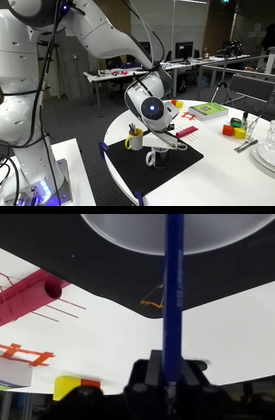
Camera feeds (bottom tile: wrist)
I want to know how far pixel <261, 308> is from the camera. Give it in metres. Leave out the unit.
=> 0.486
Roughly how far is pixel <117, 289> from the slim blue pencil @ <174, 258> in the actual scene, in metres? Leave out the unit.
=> 0.297
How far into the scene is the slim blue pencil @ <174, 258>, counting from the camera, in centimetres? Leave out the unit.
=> 14.5
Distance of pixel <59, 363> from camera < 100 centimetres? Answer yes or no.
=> Yes.
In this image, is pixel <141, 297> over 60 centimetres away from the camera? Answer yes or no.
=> No.
